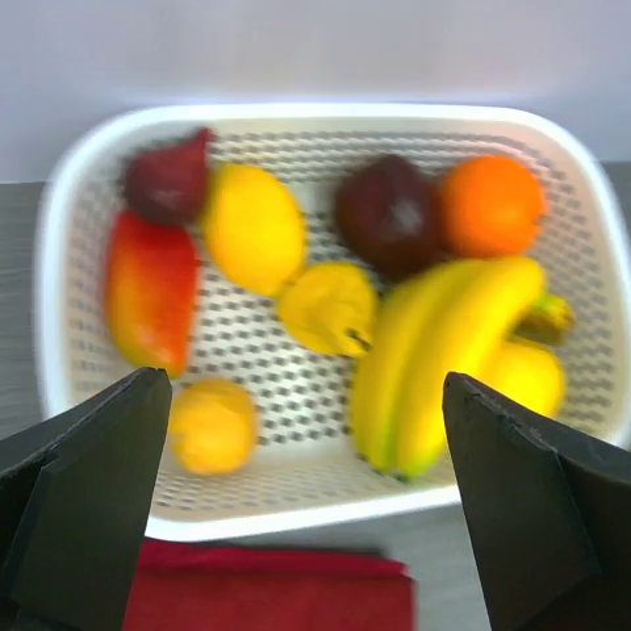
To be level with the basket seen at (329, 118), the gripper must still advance 8.5 inches.
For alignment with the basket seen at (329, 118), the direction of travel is right.
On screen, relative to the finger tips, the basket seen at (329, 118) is higher.
